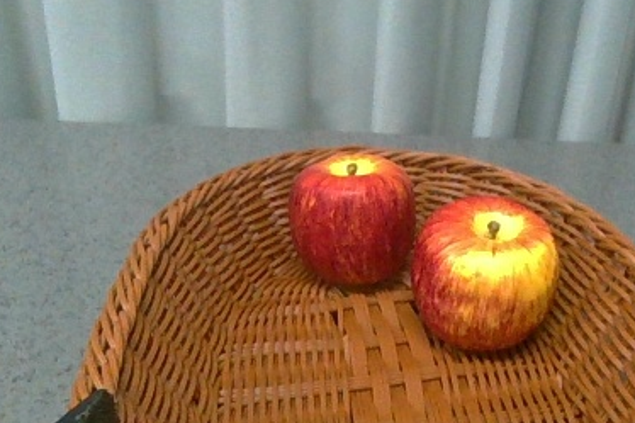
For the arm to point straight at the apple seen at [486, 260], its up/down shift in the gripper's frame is 8.6 cm down.
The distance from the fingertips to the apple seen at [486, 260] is 21.4 cm.
